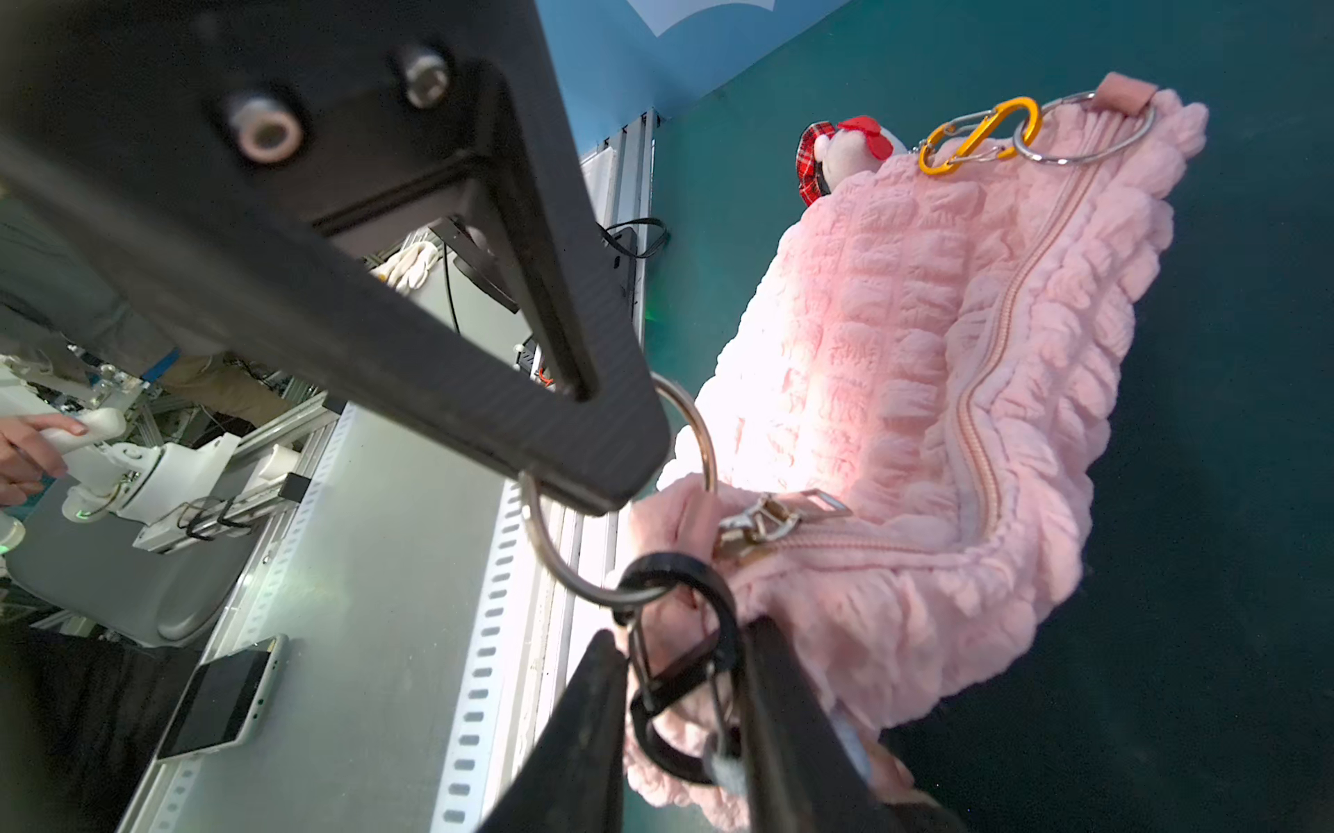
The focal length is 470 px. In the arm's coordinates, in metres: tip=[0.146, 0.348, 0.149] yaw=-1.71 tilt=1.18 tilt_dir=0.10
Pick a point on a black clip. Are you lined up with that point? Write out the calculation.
Black clip: pixel (674, 561)
Going straight down, the gripper lands at: (691, 668)
Offset right in the image ≈ 0.009 m (measured parallel to the ground, though from here the point appears left of the landing spot)
Offset up in the image ≈ 0.012 m
Image right, in the arm's axes = (cos(yaw), sin(yaw)) = (cos(-1.71), sin(-1.71)) = (-0.139, -0.990)
Image up, in the arm's axes = (-sin(yaw), cos(yaw)) = (0.990, -0.139)
Move = offset right × image right + offset up × image up = 0.009 × (-0.139, -0.990) + 0.012 × (0.990, -0.139) = (0.011, -0.011) m
New position = tip + move = (0.146, 0.348) + (0.011, -0.011) = (0.157, 0.337) m
Length of the move = √(0.011² + (-0.011)²) = 0.016 m
Lined up (within 0.02 m)? 0.016 < 0.02, so yes
